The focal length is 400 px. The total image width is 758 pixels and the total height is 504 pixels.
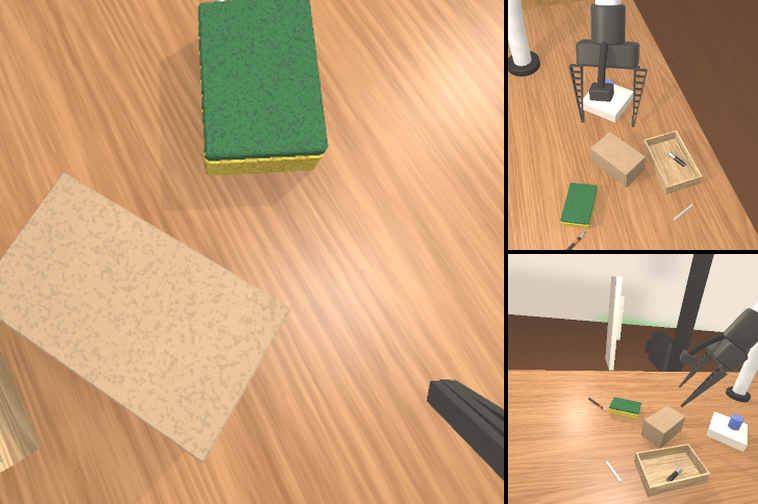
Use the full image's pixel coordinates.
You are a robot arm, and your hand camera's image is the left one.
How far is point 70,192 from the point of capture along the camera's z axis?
148 millimetres

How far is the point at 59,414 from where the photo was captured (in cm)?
17.5

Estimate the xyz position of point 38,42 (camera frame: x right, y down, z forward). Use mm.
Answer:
(-128, -126, 218)

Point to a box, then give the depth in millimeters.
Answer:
(134, 313), 141 millimeters

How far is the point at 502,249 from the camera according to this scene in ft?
0.722

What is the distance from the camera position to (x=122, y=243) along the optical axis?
146 millimetres

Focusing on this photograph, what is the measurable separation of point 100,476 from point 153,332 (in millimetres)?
87

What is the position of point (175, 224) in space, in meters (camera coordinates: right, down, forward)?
(-0.041, -0.014, 0.203)

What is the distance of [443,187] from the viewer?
0.225m

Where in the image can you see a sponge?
(259, 87)

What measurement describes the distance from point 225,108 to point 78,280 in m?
0.110

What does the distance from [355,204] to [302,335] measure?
0.072 metres

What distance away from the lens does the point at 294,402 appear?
19.1 centimetres

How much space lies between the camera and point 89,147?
0.207 meters

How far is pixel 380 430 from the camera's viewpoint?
0.633 feet

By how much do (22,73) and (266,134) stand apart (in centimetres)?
15.1
